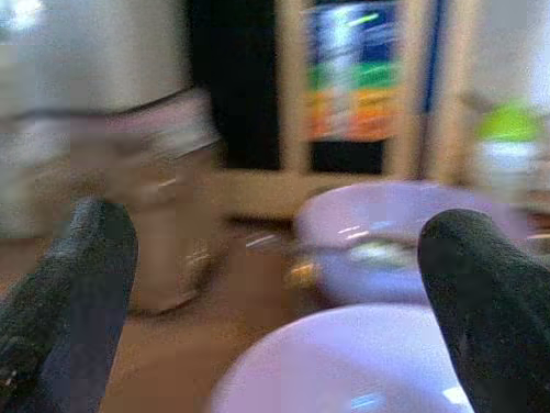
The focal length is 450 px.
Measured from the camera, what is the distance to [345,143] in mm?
361

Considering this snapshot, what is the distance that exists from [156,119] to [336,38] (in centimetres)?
14.9

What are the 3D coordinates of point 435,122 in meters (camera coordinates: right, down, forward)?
(0.121, -0.063, 0.347)

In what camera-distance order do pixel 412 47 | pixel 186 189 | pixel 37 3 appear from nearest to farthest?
pixel 37 3, pixel 186 189, pixel 412 47

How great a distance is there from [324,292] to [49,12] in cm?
22.3

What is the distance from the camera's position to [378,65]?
1.101 ft

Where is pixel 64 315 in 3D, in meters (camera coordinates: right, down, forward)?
(-0.030, 0.016, 0.062)

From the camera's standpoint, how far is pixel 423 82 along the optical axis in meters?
0.336

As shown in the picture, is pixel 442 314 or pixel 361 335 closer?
pixel 442 314

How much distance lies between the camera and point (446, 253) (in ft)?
0.301

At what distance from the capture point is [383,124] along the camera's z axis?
0.351 m

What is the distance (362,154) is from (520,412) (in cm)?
30.5

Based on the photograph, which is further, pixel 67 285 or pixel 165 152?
pixel 165 152

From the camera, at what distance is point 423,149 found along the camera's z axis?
357mm

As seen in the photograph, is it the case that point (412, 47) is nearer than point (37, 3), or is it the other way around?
point (37, 3)

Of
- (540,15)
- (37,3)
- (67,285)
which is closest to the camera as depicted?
(67,285)

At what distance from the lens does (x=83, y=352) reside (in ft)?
0.218

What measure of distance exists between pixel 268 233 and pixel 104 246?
0.335 m

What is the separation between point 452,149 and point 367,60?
9.6 centimetres

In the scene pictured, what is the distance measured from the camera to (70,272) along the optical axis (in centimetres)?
6.9

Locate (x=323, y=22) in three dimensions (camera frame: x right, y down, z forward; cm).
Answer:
(3.5, -13.4, 33.0)

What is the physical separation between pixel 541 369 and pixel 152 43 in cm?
27.6

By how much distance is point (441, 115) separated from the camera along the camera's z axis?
0.344m
